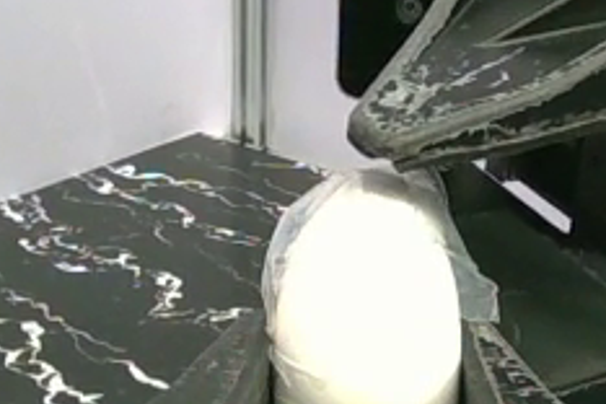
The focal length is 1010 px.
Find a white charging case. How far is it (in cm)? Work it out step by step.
Location: (363, 319)
Endpoints: (273, 374), (461, 353)
Apparent span = √((461 − 273)² + (374 − 353)²) = 189 px
Real span ≈ 2.3 cm
Distance = focal length × real span / apparent span = 1010 × 2.3 / 189 = 12.3 cm
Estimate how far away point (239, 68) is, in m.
1.043
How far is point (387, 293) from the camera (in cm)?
12.5
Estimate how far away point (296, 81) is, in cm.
102.3
